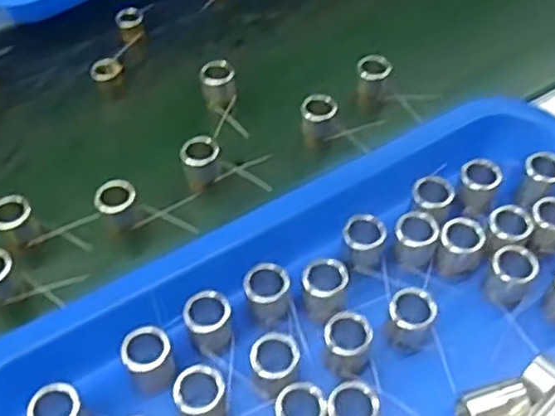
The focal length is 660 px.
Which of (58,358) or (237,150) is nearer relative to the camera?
(58,358)

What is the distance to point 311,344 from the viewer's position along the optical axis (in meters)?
0.349

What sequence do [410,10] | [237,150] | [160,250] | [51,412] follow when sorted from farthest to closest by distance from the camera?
1. [410,10]
2. [237,150]
3. [160,250]
4. [51,412]

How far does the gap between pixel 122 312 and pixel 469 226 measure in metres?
0.189

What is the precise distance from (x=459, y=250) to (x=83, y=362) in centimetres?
20.0

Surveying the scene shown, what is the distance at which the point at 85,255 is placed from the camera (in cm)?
39.0

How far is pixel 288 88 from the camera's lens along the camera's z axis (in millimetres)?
493

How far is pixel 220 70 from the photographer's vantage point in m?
0.457

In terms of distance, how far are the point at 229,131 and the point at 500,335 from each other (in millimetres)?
220

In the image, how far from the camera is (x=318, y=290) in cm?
34.2

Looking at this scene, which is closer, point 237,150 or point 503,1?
point 237,150

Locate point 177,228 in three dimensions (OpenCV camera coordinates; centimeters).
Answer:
(-6.0, 1.2, 40.3)

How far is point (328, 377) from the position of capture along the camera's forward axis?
34.1 cm

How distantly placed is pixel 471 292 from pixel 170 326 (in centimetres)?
16.4

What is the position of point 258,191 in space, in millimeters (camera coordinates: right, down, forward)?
(-12, -10, 424)

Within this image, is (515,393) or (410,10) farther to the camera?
(410,10)

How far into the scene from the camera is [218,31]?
0.532 metres

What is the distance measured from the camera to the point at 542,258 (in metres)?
0.372

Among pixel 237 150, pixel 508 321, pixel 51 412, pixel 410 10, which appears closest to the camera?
pixel 51 412

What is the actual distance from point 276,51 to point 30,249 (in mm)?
241

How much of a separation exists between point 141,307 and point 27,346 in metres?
0.055

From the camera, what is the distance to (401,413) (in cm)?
31.6

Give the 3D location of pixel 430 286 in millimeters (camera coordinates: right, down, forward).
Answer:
(85, 43, 365)
